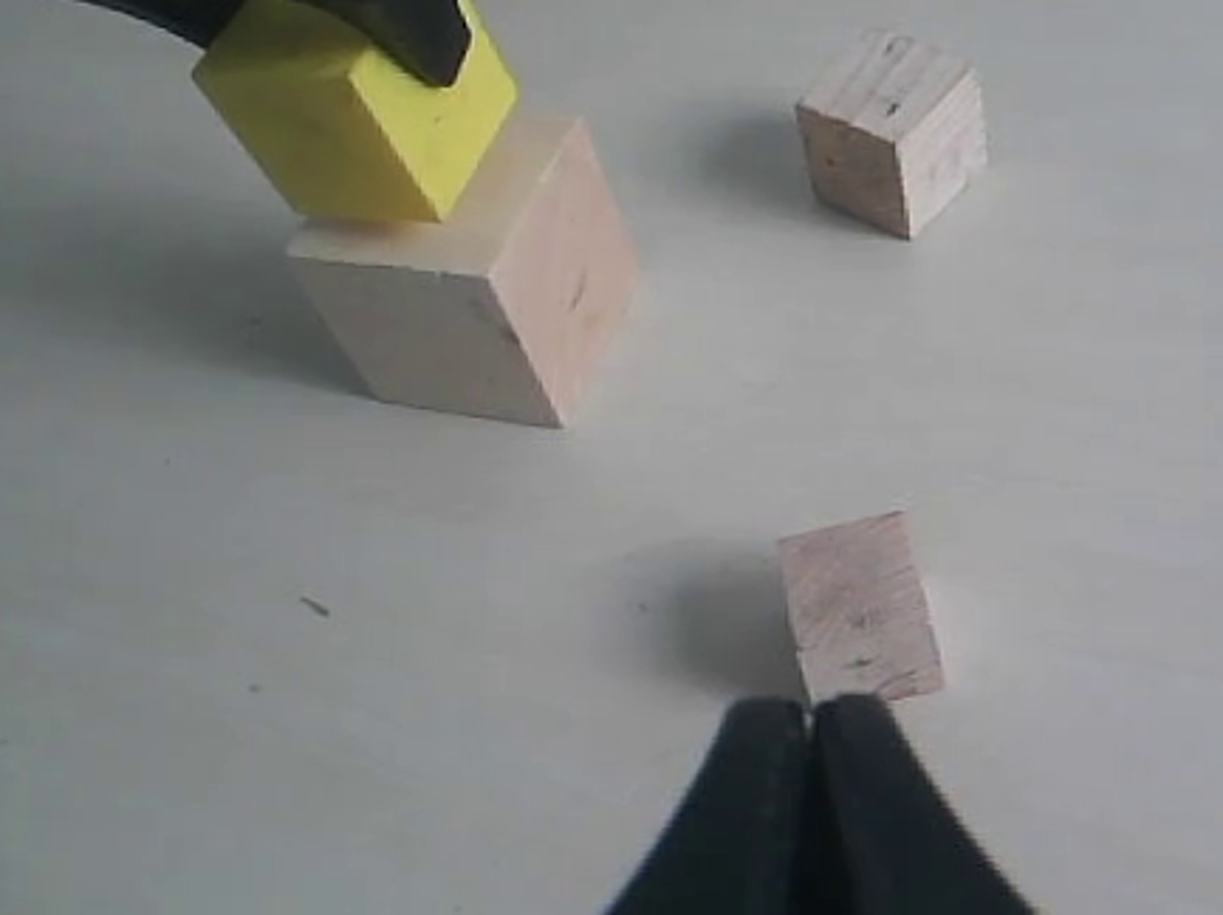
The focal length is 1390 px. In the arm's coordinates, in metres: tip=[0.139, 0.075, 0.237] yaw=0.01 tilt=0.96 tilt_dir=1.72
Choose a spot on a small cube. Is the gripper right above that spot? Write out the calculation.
Small cube: pixel (893, 117)
Going straight down, the gripper lands: below the picture
Gap right in the picture ~ -0.006 m
Gap up in the picture ~ 0.328 m
Picture right, in the arm's axes = (cos(yaw), sin(yaw)) = (cos(0.01), sin(0.01)) = (1.000, 0.010)
Picture up, in the arm's axes = (-sin(yaw), cos(yaw)) = (-0.010, 1.000)
Move = gap right * picture right + gap up * picture up = -0.006 * (1.000, 0.010) + 0.328 * (-0.010, 1.000) = (-0.009, 0.328) m
New position = tip + move = (0.139, 0.075) + (-0.009, 0.328) = (0.130, 0.403) m
Distance to move = sqrt((-0.009)**2 + 0.328**2) = 0.328 m
Lined up (within 0.02 m)? 0.328 >= 0.02, so no
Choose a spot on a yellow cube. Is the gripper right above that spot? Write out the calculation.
Yellow cube: pixel (340, 128)
Going straight down, the gripper lands: below the picture
Gap right in the picture ~ -0.163 m
Gap up in the picture ~ 0.263 m
Picture right, in the arm's axes = (cos(yaw), sin(yaw)) = (cos(0.01), sin(0.01)) = (1.000, 0.010)
Picture up, in the arm's axes = (-sin(yaw), cos(yaw)) = (-0.010, 1.000)
Move = gap right * picture right + gap up * picture up = -0.163 * (1.000, 0.010) + 0.263 * (-0.010, 1.000) = (-0.166, 0.261) m
New position = tip + move = (0.139, 0.075) + (-0.166, 0.261) = (-0.027, 0.336) m
Distance to move = sqrt((-0.166)**2 + 0.261**2) = 0.309 m
Lined up (within 0.02 m)? 0.309 >= 0.02, so no
